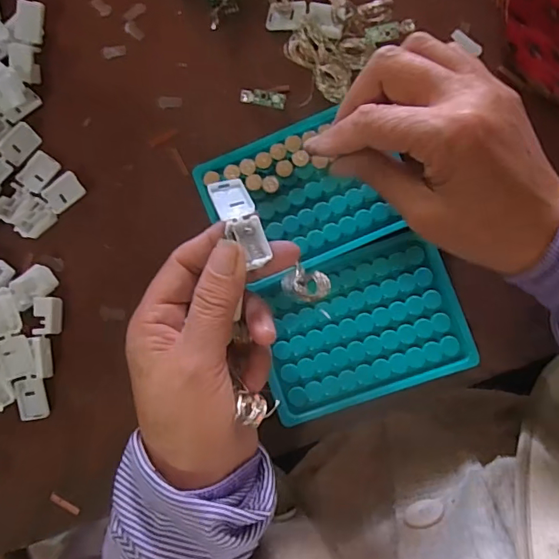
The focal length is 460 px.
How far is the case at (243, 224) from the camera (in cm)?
24.8
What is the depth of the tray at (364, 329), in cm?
30.4
